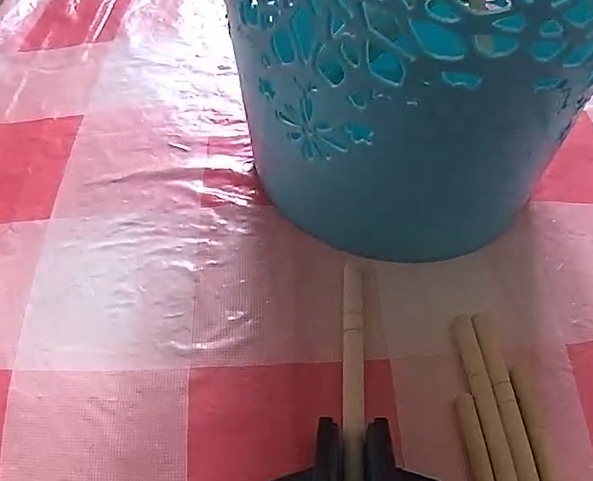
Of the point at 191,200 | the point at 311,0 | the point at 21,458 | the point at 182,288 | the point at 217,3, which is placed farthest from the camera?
the point at 217,3

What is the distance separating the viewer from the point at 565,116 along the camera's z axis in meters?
0.115

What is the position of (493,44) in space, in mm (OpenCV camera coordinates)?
(36, -38, 89)

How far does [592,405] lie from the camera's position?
126mm

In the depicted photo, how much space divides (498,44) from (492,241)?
85mm

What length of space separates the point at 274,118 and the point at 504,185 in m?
0.064

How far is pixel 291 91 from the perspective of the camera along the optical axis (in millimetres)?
121

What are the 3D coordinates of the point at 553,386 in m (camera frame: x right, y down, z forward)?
(0.072, 0.040, 0.131)

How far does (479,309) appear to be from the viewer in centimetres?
14.7

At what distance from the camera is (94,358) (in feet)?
0.450

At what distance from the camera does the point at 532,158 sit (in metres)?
0.128

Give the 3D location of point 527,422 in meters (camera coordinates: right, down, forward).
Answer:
(0.062, 0.048, 0.125)

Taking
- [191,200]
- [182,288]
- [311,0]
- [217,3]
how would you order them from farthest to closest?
[217,3], [191,200], [182,288], [311,0]

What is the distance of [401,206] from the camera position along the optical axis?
5.36 inches

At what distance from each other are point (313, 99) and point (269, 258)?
0.057 meters

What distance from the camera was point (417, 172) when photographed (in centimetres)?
12.4

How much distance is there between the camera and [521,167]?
12.9 centimetres

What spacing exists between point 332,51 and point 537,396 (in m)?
0.104

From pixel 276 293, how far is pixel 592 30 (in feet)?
0.354

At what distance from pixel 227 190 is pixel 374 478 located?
4.34 inches

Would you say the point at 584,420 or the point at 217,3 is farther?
the point at 217,3

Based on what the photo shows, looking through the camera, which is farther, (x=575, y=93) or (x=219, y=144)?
(x=219, y=144)
